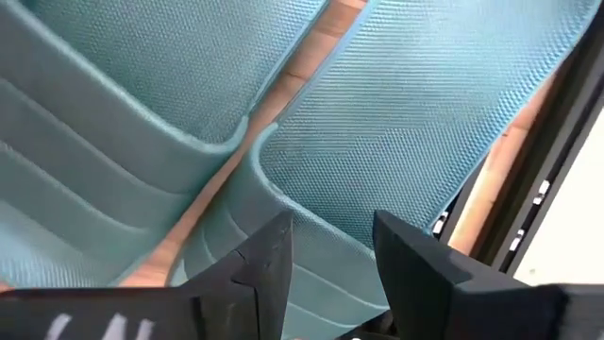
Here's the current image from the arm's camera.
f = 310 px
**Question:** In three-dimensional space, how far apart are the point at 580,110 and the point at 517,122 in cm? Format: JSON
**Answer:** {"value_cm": 3.1}

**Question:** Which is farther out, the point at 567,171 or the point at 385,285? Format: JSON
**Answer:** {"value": "point at 567,171"}

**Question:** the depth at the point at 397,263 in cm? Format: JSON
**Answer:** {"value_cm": 8.3}

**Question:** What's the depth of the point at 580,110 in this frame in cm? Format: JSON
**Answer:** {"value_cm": 16.8}

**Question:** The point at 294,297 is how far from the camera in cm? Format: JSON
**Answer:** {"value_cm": 13.8}

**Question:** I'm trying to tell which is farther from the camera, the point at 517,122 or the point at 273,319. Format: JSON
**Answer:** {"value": "point at 517,122"}

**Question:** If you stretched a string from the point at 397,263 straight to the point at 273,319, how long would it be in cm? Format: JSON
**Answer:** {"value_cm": 3.6}

